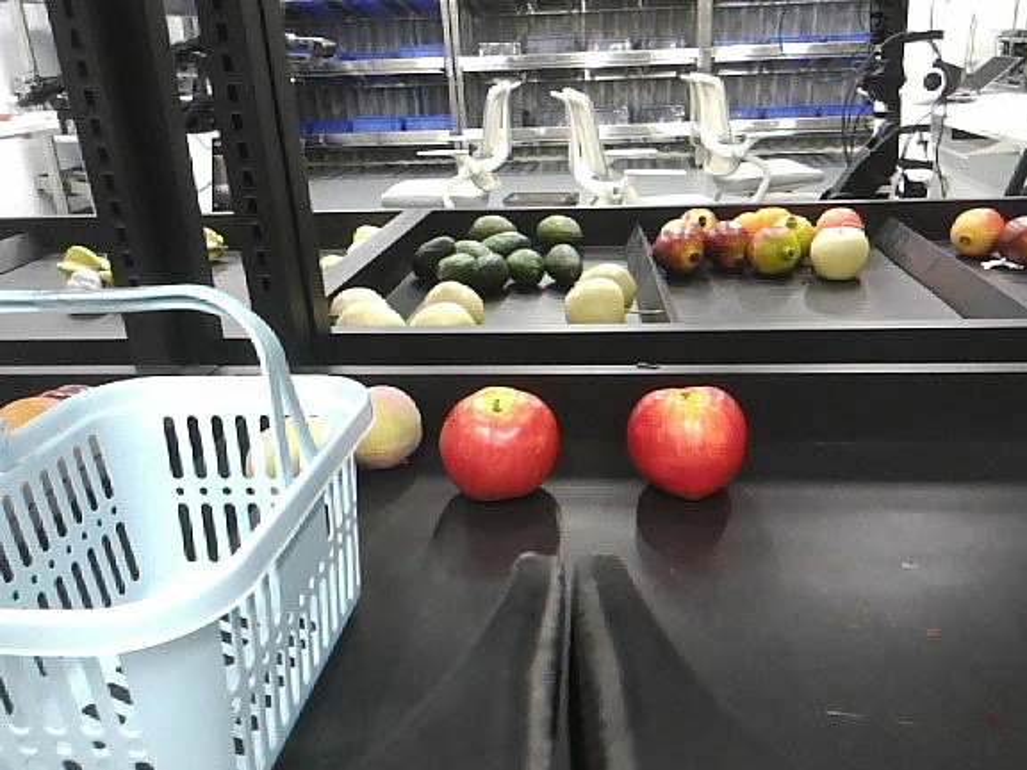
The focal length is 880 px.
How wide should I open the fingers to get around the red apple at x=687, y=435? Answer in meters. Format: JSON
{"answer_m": 0.094}
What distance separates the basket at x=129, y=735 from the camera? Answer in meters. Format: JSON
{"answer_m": 0.377}
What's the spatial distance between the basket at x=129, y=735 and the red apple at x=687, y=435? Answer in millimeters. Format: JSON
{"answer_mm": 434}
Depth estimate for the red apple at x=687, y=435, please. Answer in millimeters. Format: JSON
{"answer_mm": 690}
